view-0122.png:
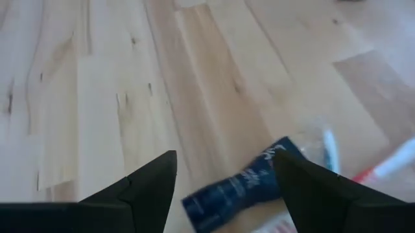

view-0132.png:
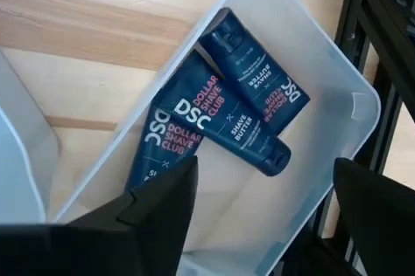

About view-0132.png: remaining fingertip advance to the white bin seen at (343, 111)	0.102m
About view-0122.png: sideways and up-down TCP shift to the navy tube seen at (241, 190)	right 0.012m and down 0.039m
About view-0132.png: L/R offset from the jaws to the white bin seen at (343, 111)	right 0.065m
